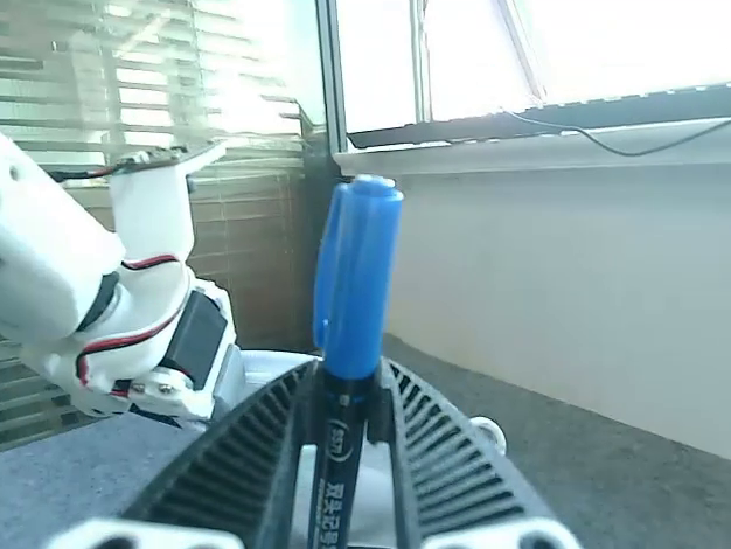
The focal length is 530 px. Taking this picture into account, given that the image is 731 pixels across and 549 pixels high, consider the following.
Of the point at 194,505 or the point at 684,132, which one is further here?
the point at 684,132

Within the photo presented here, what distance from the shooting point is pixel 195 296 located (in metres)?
0.200

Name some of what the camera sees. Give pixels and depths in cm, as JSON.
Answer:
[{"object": "pen", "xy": [354, 308], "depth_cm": 11.4}]

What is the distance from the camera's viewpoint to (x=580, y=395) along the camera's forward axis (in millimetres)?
529

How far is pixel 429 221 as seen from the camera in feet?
2.148

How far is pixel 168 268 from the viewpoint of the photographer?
197mm

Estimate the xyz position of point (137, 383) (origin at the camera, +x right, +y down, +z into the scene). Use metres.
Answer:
(-0.077, 0.037, 0.181)

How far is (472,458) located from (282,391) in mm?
42

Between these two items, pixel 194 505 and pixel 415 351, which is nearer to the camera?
pixel 194 505

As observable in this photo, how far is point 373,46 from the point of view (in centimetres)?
79.4

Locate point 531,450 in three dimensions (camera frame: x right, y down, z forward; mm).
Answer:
(148, 156, 467)

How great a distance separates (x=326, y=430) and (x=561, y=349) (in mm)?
467

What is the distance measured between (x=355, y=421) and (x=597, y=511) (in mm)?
342

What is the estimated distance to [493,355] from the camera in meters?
0.613

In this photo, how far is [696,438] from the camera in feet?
1.463

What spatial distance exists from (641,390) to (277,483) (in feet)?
1.568

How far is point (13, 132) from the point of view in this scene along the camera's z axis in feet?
1.883

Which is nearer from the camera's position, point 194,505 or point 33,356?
point 194,505
